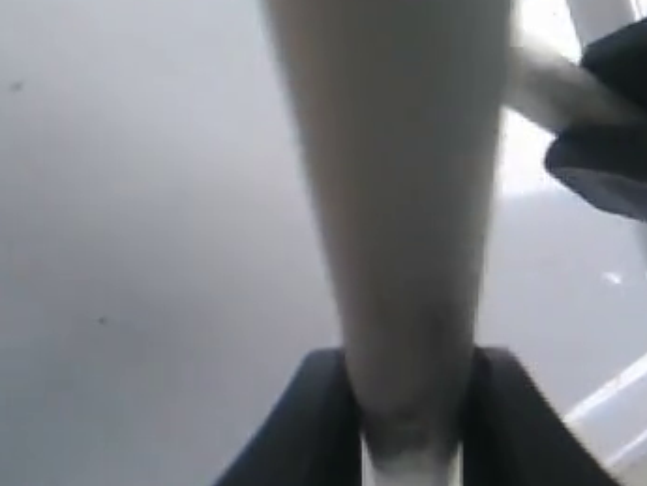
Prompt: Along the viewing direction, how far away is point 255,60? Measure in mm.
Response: about 206 mm

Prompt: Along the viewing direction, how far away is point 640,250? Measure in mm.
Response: about 264 mm

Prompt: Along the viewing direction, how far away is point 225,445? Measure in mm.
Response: about 196 mm

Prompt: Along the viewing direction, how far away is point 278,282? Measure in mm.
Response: about 205 mm

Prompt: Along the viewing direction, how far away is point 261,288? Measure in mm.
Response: about 203 mm

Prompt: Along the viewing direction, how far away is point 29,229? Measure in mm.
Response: about 179 mm

